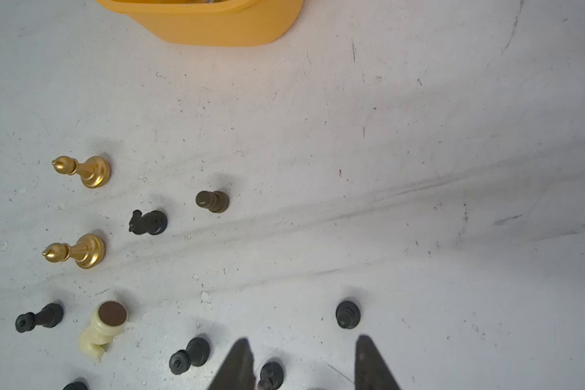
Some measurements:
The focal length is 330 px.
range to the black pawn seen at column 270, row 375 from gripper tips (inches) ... 5.4
